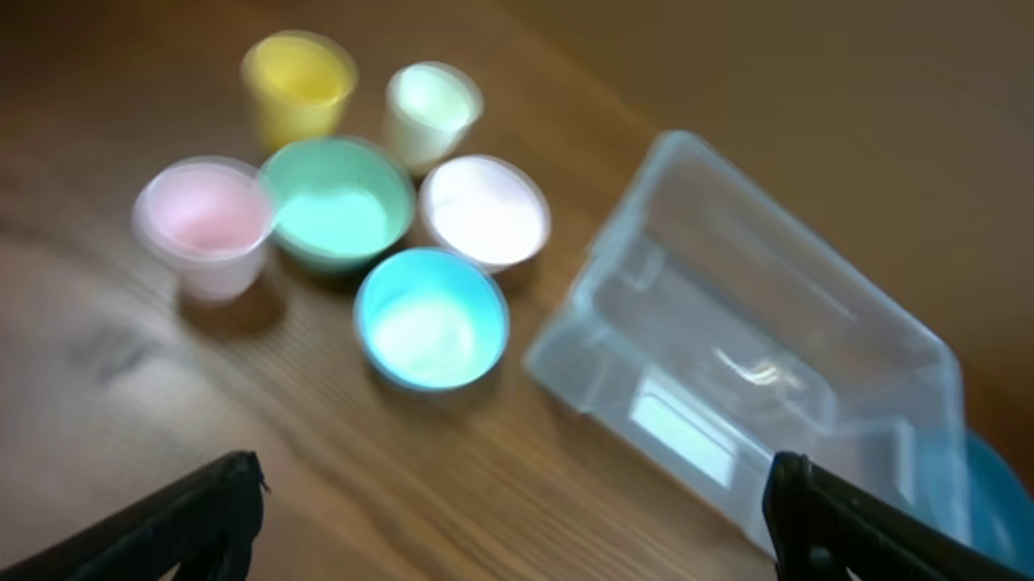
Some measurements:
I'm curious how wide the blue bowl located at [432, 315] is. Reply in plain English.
Width-wise, the blue bowl located at [432, 315] comes in at 11.8 cm.
